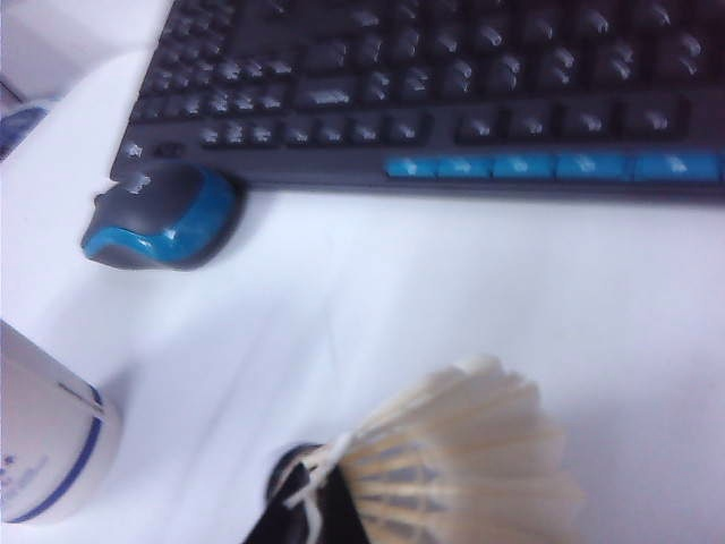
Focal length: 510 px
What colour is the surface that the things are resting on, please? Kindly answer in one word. White
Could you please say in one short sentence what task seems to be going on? The gripper seems to be picking up or placing a shuttlecock.
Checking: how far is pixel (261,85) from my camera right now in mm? 270mm
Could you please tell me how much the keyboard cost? Can't tell from the photo.
